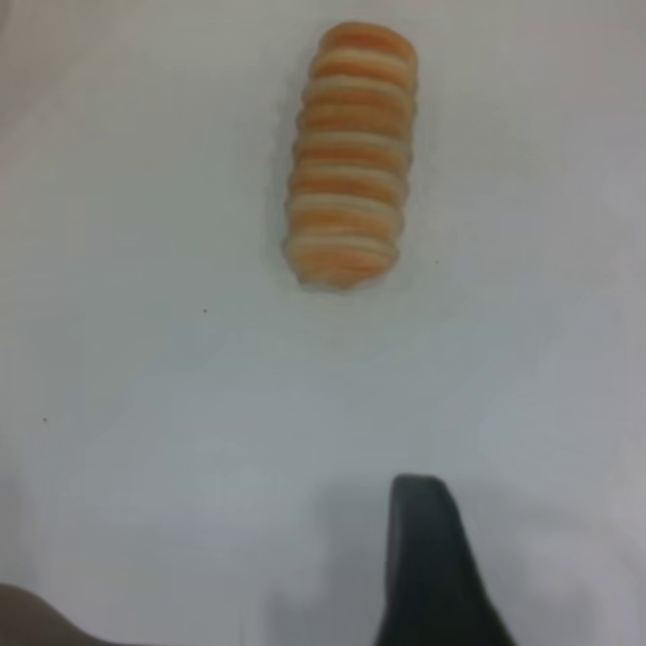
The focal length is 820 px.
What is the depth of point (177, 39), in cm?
48.3
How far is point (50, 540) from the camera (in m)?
0.427
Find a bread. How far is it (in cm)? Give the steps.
Pixel: (352, 151)
Edges: (294, 148), (410, 163)
Span in the image = sqrt((410 - 294)^2 + (163 - 148)^2) = 117 px
Physical span ≈ 6.2 cm
Distance from the camera = focal length * physical span / span in the image = 820 * 6.2 / 117 = 43.5 cm
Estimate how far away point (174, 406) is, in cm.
43.9
